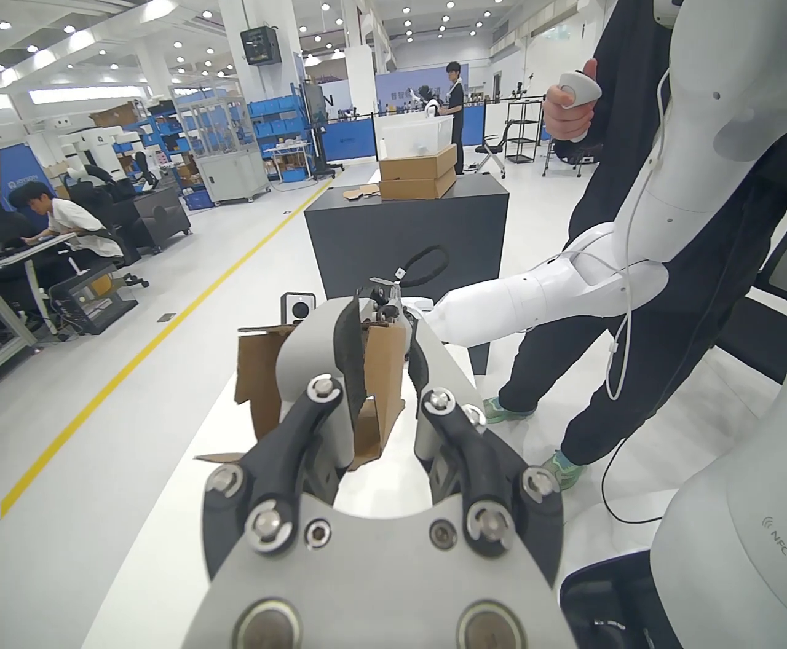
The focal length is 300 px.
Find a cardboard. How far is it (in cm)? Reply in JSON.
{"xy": [422, 168], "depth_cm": 95.7}
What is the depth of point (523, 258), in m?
2.438
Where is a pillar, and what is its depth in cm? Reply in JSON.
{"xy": [261, 82], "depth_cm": 478.5}
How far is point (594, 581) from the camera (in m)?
0.641
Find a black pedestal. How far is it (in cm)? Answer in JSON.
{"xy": [361, 239], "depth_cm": 110.8}
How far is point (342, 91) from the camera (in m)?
6.045
